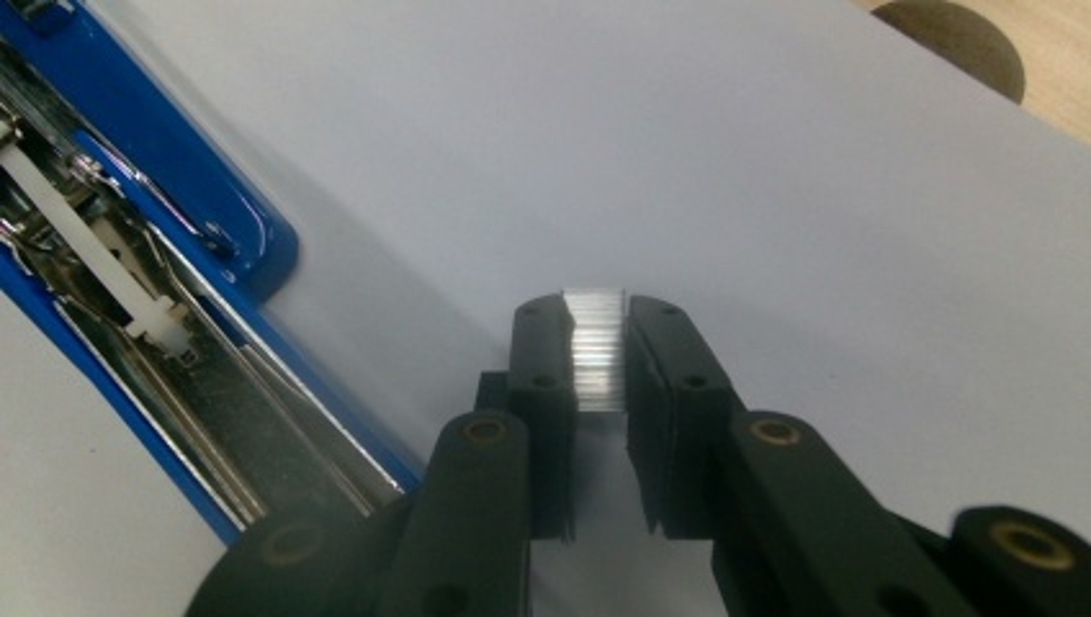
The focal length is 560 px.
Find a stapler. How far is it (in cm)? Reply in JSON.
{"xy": [150, 250], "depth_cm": 9.4}
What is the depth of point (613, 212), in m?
0.13
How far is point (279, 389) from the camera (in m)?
0.08
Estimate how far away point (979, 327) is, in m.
0.12
